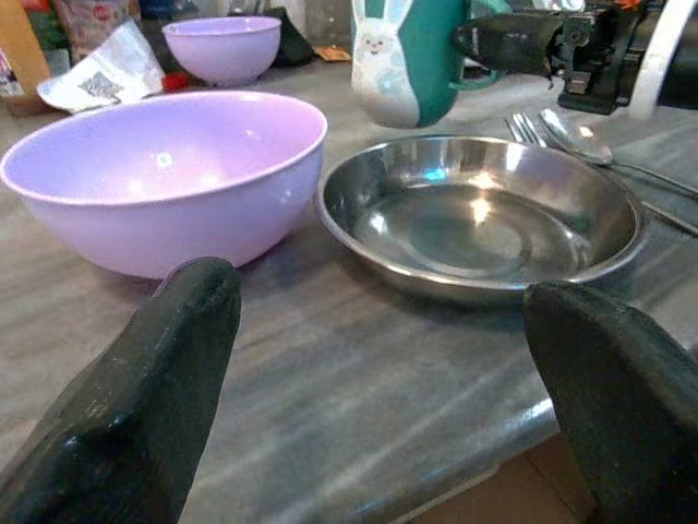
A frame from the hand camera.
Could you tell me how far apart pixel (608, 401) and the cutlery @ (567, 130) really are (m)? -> 0.309 meters.
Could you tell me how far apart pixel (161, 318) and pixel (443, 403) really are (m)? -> 0.119 meters.
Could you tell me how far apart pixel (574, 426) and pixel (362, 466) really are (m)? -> 0.082 meters.
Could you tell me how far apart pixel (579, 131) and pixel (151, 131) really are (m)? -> 0.296 meters.
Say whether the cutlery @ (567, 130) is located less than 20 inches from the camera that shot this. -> Yes.
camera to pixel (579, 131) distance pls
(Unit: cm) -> 32.8 centimeters.
